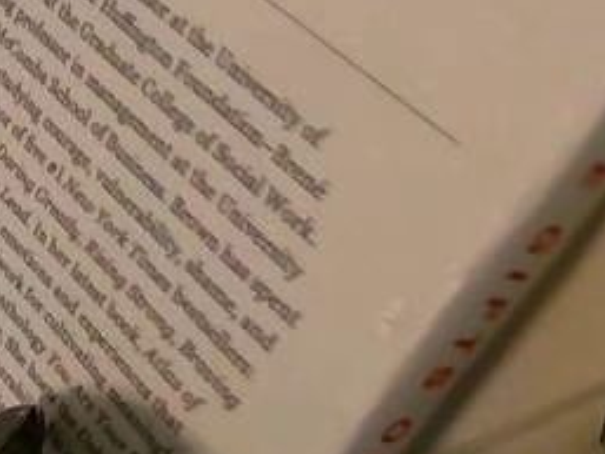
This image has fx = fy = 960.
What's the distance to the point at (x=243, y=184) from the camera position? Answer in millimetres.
101 mm

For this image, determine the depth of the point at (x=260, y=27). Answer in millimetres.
102 mm

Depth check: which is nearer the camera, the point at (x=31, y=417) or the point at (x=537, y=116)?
the point at (x=537, y=116)

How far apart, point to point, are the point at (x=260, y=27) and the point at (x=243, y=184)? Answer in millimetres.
16 mm

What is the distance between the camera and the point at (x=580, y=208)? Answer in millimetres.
91 mm

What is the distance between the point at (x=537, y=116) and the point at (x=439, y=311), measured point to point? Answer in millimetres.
19 mm

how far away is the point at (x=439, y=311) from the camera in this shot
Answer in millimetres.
89 mm

